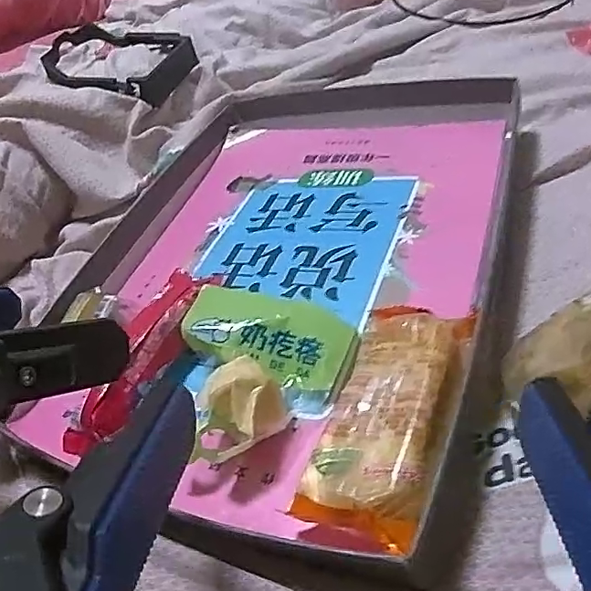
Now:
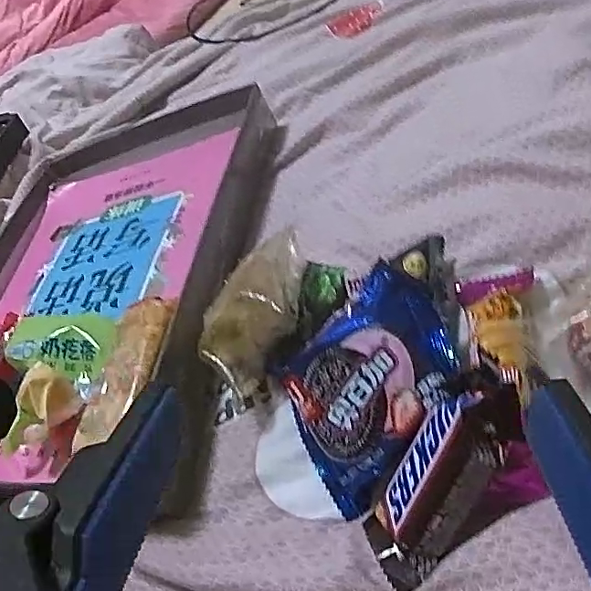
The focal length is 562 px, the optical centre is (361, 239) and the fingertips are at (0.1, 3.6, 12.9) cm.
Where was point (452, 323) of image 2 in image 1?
out of view
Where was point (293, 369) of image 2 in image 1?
out of view
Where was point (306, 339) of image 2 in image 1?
out of view
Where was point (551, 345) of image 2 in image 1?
out of view
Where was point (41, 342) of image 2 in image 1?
[241, 325]
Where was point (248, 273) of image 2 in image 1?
out of view
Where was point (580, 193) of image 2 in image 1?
out of view
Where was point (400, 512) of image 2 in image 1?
out of view
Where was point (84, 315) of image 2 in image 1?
[289, 299]
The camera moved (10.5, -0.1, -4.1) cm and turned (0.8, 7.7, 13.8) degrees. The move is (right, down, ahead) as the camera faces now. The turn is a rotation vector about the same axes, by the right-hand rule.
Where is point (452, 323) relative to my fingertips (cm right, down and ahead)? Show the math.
Same point in image 1: out of view, so can't triangulate
Estimated depth ~ 20.1 cm
Right of the camera = (x - centre x) * depth / focal length = (452 - 361) * 20.1 / 562 = 3.3 cm
Down from the camera = (y - centre y) * depth / focal length = (323 - 239) * 20.1 / 562 = 3.0 cm
Offset = (right, down, depth) - fingertips = (3.3, 3.0, 20.1) - (0.1, 3.6, 12.9) = (3.2, -0.6, 7.2) cm
Between the fingers? no
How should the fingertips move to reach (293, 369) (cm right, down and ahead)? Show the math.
Same point in image 1: out of view, so can't triangulate
Estimated depth ~ 20.5 cm
Right of the camera = (x - centre x) * depth / focal length = (293 - 361) * 20.5 / 562 = -2.5 cm
Down from the camera = (y - centre y) * depth / focal length = (369 - 239) * 20.5 / 562 = 4.7 cm
Offset = (right, down, depth) - fingertips = (-2.5, 4.7, 20.5) - (0.1, 3.6, 12.9) = (-2.6, 1.1, 7.6) cm
Between the fingers? no
